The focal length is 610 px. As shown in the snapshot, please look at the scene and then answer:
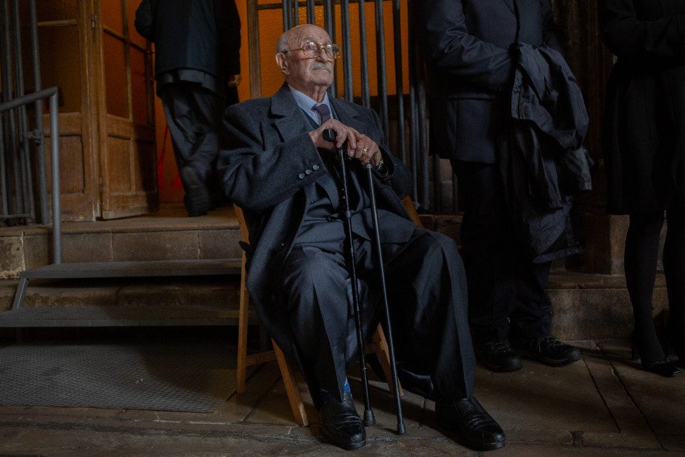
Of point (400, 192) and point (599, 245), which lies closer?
point (400, 192)

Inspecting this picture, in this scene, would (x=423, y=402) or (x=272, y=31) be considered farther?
(x=272, y=31)

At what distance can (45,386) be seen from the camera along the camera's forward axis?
2.54 meters

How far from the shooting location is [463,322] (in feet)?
6.32

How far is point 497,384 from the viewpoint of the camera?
7.79 feet

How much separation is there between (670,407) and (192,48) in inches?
134

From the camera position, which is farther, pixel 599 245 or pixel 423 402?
pixel 599 245

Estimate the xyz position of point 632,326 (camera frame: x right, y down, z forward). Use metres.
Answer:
(1.37, 0.46, 2.88)

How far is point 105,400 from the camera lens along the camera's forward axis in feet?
7.69

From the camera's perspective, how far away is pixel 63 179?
4268mm

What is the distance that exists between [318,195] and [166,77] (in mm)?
2415

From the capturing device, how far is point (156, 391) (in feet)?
7.94

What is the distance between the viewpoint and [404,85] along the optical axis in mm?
3870

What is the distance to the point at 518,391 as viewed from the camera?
2.28m

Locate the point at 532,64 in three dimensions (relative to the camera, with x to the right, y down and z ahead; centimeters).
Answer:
(76, -65, 242)

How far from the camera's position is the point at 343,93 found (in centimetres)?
379

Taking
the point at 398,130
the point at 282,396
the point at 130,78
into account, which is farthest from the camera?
the point at 130,78

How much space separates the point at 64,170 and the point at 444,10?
2952 mm

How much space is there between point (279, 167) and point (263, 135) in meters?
0.22

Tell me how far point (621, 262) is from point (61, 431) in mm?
2555

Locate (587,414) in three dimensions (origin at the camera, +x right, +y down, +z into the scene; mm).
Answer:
(810, 616, 2031)

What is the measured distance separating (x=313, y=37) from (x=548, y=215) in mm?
1178

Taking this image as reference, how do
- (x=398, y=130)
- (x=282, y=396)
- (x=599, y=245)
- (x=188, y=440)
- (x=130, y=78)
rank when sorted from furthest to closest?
(x=130, y=78) > (x=398, y=130) > (x=599, y=245) > (x=282, y=396) > (x=188, y=440)
